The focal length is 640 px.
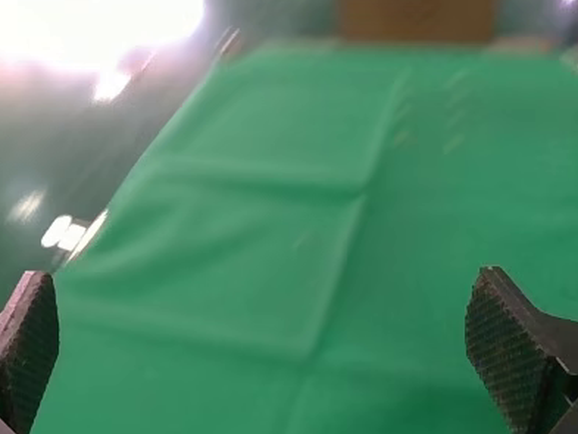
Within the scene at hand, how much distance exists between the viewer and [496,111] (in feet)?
2.965

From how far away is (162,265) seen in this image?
2.307 ft

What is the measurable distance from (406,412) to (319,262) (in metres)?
0.196

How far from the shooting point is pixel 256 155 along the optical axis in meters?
0.845

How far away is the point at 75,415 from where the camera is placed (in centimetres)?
56.4

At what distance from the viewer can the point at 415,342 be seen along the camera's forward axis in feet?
2.047

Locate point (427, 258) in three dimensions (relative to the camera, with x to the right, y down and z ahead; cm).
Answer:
(14.6, 4.5, 70.6)

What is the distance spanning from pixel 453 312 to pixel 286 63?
515 mm

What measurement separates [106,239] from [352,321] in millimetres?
299

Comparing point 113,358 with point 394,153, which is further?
point 394,153

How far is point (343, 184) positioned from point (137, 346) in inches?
12.77

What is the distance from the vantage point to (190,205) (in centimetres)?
77.3

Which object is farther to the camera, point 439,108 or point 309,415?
point 439,108

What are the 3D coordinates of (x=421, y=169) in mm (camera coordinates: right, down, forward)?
(160, -57, 815)

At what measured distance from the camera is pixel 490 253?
2.321ft

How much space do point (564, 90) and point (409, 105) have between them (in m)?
0.212

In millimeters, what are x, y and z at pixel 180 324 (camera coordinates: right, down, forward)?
(-112, 110, 641)

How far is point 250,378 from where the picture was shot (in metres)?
0.594

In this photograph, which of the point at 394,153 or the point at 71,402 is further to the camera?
the point at 394,153

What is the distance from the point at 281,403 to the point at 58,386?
0.705 ft

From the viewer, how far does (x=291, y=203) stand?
774 millimetres
